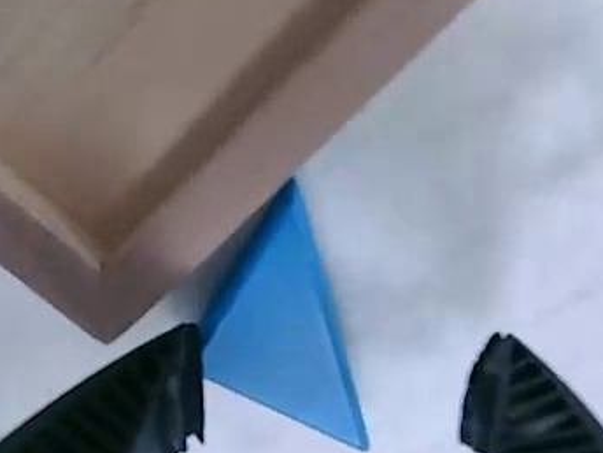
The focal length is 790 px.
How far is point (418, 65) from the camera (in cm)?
11.7
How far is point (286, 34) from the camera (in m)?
0.113
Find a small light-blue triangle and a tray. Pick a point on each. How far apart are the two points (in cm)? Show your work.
Small light-blue triangle: pixel (283, 325), depth ≈ 12.5 cm
Tray: pixel (100, 43), depth ≈ 11.4 cm
Gap in the image plane ≈ 5.0 cm
Depth gap = 12.5 - 11.4 = 1.1 cm
Straight-line distance = sqrt(gap in the image plane^2 + depth gap^2) = sqrt(5.0^2 + 1.1^2) = 5.1 cm
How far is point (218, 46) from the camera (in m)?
0.114
